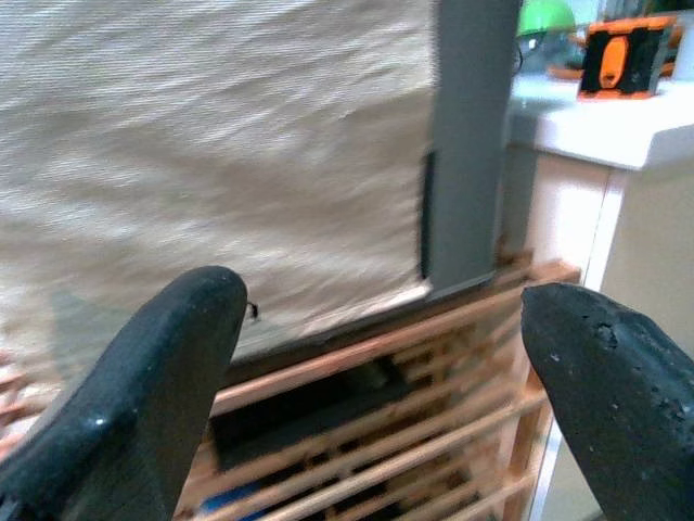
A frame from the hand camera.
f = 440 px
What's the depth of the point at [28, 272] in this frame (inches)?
roughly 10.7 inches
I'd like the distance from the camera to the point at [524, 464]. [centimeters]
roughly 60.5 centimeters
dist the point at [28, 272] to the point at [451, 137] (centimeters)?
roughly 32.0 centimeters
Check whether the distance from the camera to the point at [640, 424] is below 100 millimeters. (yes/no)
yes
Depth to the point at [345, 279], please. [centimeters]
roughly 37.3 centimeters
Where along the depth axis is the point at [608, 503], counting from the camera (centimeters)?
roughly 7.3 centimeters
